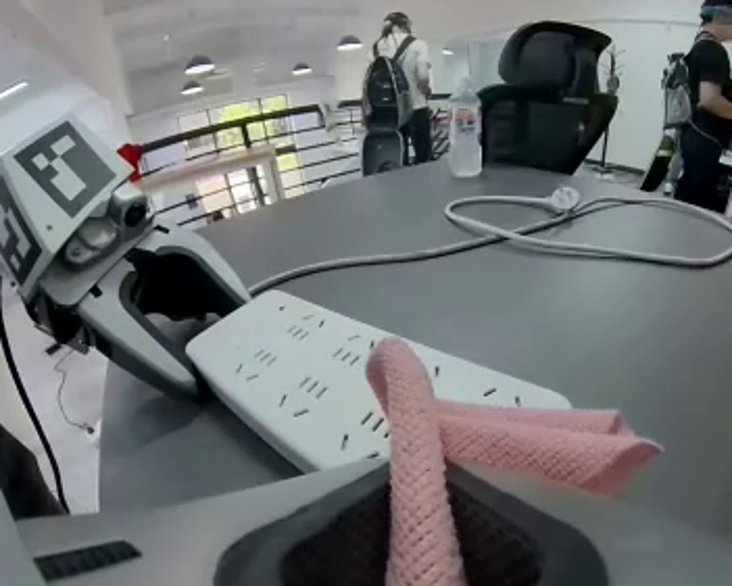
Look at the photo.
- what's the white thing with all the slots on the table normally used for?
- it's for plugging several electrical devices into one outlet.
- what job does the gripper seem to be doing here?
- wiping down a power strip
- what is distance of the cloth at (428, 472) to the camera
Report lengths in m. No need to be exact. Reply in plain English.
- Around 0.08 meters.
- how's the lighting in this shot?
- it's bright and fairly even, with daylight coming through the windows in the back.
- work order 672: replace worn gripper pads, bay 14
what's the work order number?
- work order 672
